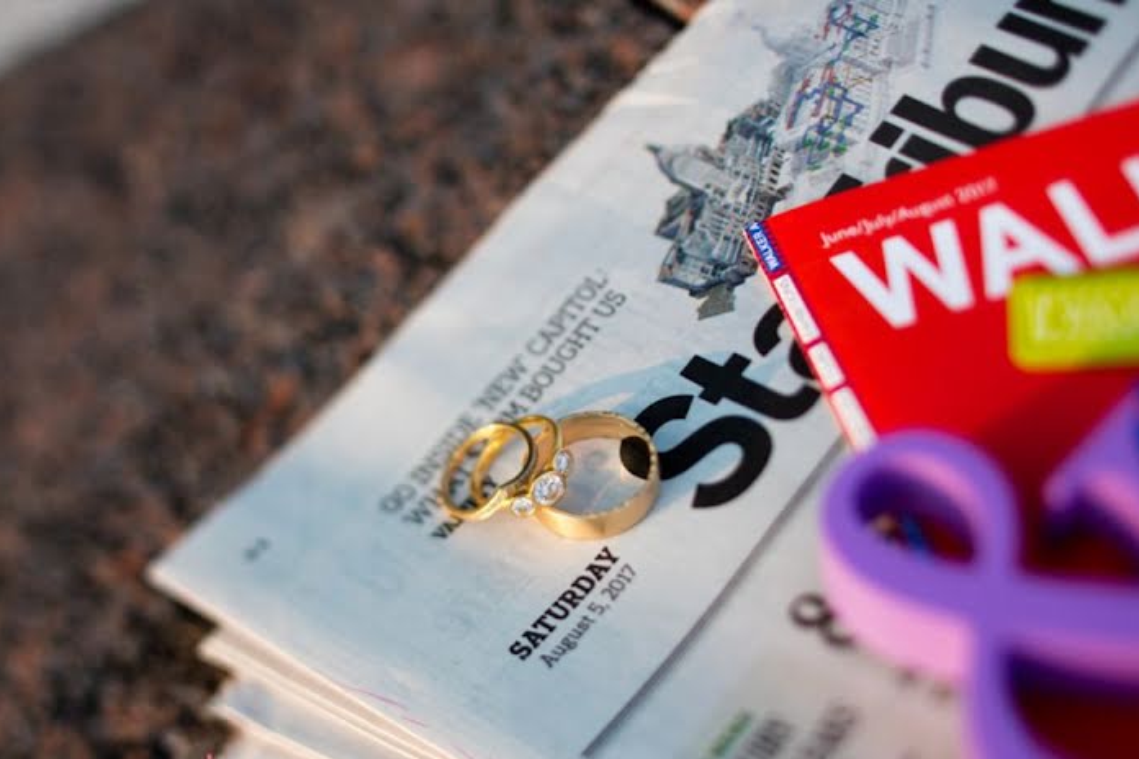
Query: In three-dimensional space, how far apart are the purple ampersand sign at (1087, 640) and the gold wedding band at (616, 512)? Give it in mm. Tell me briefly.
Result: The purple ampersand sign at (1087, 640) and the gold wedding band at (616, 512) are 88 mm apart.
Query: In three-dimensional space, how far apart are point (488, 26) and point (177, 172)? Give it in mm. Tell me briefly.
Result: Point (488, 26) and point (177, 172) are 91 mm apart.
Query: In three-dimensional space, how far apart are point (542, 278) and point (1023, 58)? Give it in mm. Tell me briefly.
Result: Point (542, 278) and point (1023, 58) are 100 mm apart.
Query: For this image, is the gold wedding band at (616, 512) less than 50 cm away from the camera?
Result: Yep
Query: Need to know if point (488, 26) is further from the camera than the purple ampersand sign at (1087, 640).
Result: Yep
